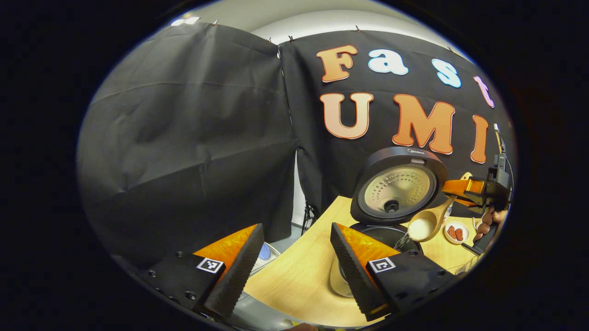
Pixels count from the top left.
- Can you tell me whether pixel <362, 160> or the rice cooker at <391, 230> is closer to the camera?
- the rice cooker at <391, 230>
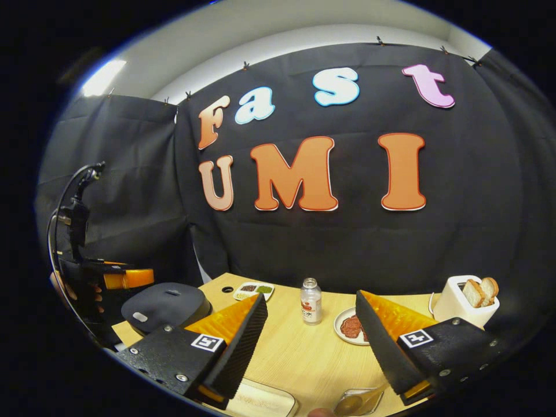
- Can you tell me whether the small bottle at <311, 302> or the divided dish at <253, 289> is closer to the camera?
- the small bottle
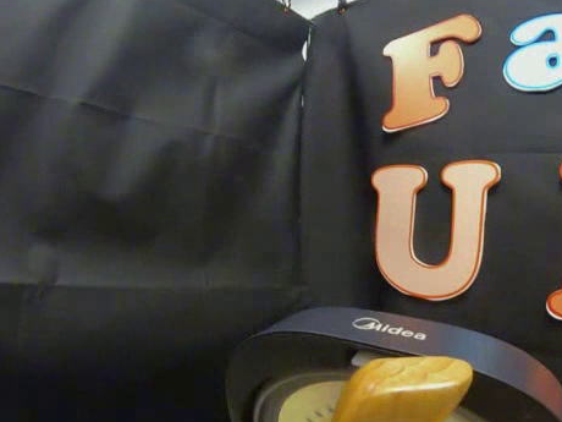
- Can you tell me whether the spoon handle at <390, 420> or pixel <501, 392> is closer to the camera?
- the spoon handle at <390, 420>
